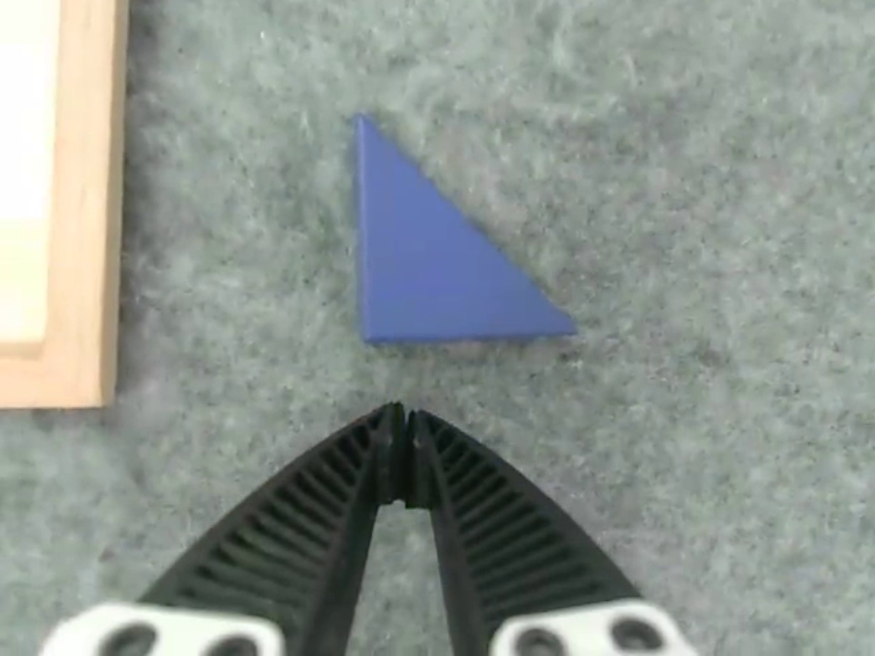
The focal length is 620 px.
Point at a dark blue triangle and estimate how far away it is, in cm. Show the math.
Position in the image: (435, 283)
Edges: (361, 330), (468, 222)
Span in pixels = sqrt((468 - 361)^2 + (330 - 222)^2) = 152 px
Actual span ≈ 3.2 cm
Distance = focal length * actual span / span in pixels = 620 * 3.2 / 152 = 13.1 cm
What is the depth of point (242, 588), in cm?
8.2
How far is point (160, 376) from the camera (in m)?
0.13
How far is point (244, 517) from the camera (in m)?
0.09
